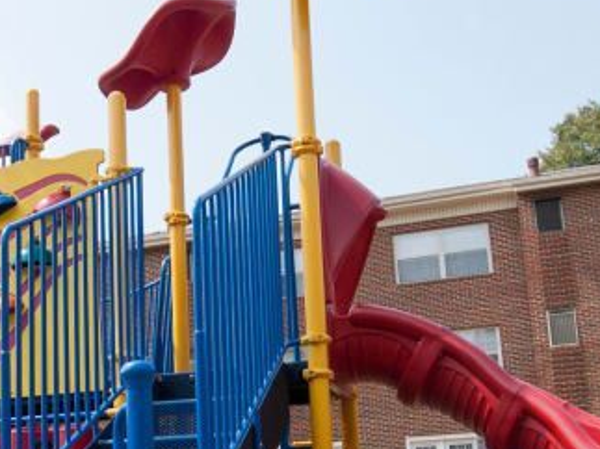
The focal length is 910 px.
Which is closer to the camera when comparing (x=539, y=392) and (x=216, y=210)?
(x=216, y=210)

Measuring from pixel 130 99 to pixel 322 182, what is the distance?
7.72 ft

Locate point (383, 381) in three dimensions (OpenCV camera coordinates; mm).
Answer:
(611, 1169, 6697)

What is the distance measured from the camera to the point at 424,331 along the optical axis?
20.8ft

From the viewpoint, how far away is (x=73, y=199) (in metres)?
4.84

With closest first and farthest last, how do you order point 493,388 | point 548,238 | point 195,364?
1. point 195,364
2. point 493,388
3. point 548,238

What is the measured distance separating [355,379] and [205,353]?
8.44ft

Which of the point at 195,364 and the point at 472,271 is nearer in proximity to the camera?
the point at 195,364

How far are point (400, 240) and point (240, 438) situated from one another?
17848mm

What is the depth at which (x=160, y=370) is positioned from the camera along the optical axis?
21.4ft

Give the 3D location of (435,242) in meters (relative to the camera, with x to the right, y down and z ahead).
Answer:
(3.16, 0.45, 21.72)

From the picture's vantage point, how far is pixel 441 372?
6236 mm

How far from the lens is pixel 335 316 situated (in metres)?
6.17

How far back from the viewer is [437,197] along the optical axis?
21.4 m

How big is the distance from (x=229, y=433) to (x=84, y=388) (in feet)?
3.10

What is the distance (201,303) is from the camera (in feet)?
14.7

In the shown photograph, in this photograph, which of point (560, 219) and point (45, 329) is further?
point (560, 219)

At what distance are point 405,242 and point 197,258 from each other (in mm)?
17360

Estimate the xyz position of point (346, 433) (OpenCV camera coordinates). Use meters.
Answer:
(0.32, 1.47, 6.30)

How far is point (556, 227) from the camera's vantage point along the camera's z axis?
21.1 metres

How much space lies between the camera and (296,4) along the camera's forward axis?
217 inches

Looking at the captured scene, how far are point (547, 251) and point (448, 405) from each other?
1539cm

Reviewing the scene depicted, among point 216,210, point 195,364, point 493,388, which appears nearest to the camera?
point 195,364
